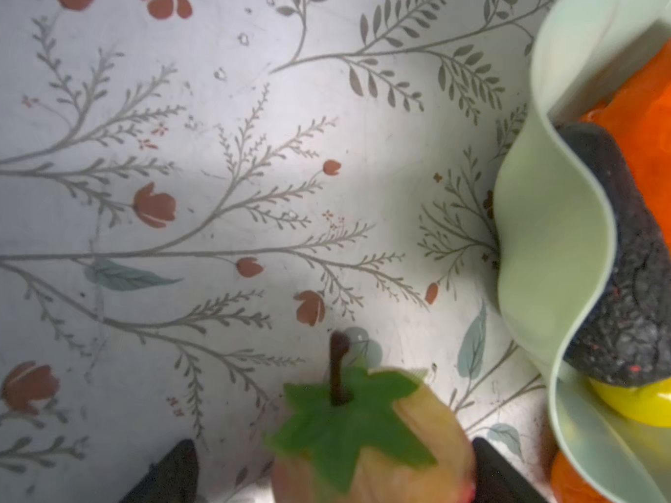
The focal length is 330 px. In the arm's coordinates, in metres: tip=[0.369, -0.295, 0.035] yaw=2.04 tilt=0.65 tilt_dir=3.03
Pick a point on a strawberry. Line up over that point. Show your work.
Strawberry: at (372, 495)
Going straight down, the gripper lands at: (327, 459)
Gap right in the picture ≈ -0.002 m
Gap up in the picture ≈ 0.005 m, after correcting for the viewing angle (in raw pixels, the point is below the landing spot)
Picture right, in the arm's axes = (cos(yaw), sin(yaw)) = (cos(2.04), sin(2.04)) = (-0.452, 0.892)
Picture up, in the arm's axes = (-sin(yaw), cos(yaw)) = (-0.892, -0.452)
Move = gap right · picture right + gap up · picture up = -0.002 · (-0.452, 0.892) + 0.005 · (-0.892, -0.452) = (-0.004, -0.004) m
New position = tip + move = (0.369, -0.295) + (-0.004, -0.004) = (0.365, -0.299) m
Length of the move = √((-0.004)² + (-0.004)²) = 0.006 m
Lined up already (within 0.02 m)? 0.006 < 0.02, so yes
